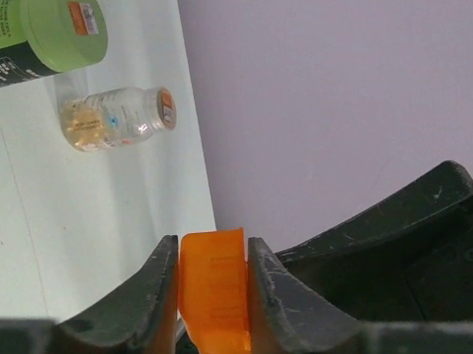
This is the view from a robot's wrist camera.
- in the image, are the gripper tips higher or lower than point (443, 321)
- higher
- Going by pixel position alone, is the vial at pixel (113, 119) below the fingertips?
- no
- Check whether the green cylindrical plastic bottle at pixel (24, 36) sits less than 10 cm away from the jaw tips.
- no
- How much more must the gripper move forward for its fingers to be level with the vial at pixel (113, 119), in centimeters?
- ~20.3 cm
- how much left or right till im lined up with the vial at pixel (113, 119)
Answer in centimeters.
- left by 9.2 cm
